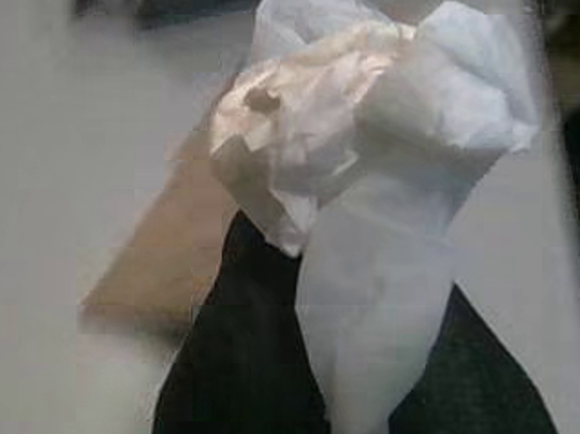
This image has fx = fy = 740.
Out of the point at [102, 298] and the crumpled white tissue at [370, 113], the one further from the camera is the point at [102, 298].
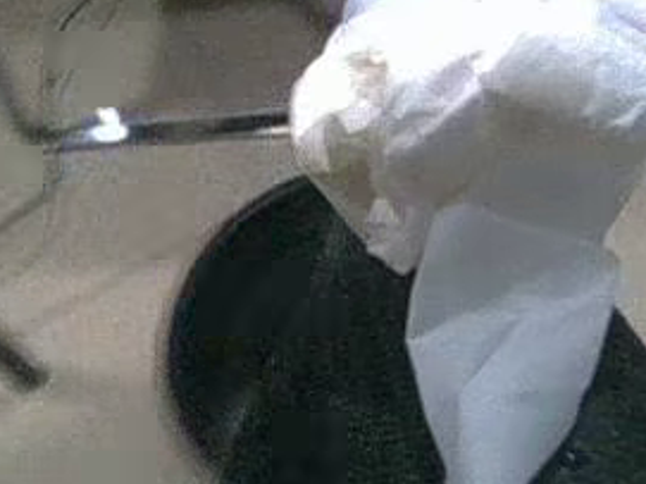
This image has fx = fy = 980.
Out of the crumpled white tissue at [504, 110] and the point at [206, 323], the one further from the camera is the point at [206, 323].
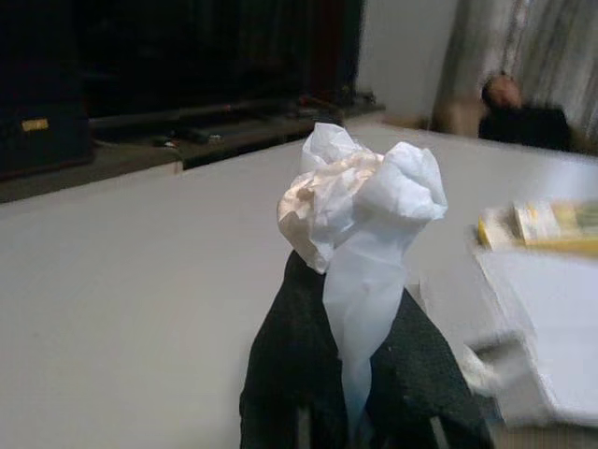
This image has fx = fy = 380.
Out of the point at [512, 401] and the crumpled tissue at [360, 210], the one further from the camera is the point at [512, 401].
